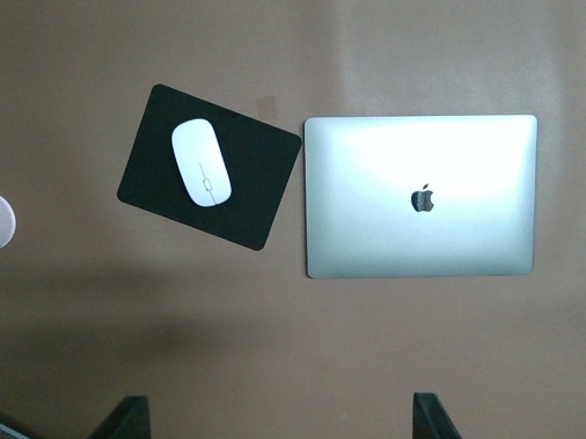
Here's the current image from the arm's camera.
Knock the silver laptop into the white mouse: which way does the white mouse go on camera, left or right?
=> Left
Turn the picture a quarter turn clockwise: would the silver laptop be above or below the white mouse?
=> Below
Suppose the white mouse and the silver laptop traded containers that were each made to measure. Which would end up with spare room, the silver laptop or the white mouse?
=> The white mouse
